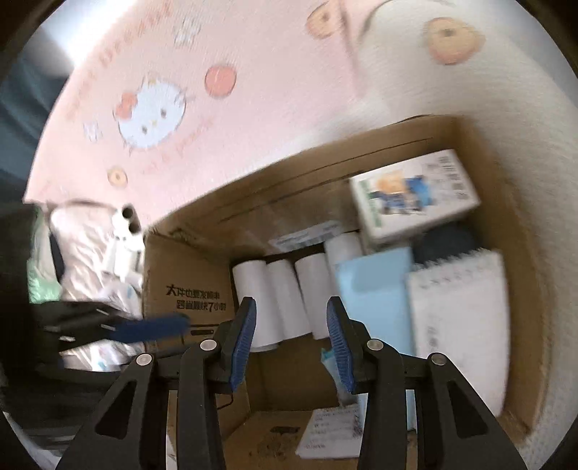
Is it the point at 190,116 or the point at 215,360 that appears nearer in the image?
the point at 215,360

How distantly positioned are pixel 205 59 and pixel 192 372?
0.45 m

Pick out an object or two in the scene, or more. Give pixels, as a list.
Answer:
- white leaflet (332,430)
- white spiral notebook (459,318)
- light blue booklet (376,293)
- small printed white carton (412,195)
- crinkled plastic package (87,246)
- brown cardboard box (188,289)

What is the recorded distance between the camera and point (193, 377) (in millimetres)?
63

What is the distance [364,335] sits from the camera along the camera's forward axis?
8.7cm

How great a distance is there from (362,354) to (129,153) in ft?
1.83

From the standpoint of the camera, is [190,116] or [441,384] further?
[190,116]

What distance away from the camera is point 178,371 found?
0.230 feet

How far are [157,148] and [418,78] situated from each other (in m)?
0.52

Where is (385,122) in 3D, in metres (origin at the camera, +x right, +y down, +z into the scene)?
(0.171, -0.212, 0.325)

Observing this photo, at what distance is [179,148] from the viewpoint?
0.40 metres

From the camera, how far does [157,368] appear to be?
68 millimetres

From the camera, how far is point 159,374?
0.07 meters

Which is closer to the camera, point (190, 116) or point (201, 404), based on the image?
point (201, 404)

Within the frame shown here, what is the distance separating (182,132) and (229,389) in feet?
1.52

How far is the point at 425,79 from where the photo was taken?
8.92 inches

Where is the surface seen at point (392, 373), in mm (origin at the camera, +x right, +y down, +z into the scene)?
(37, 47, 63)

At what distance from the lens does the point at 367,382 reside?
6.6 cm
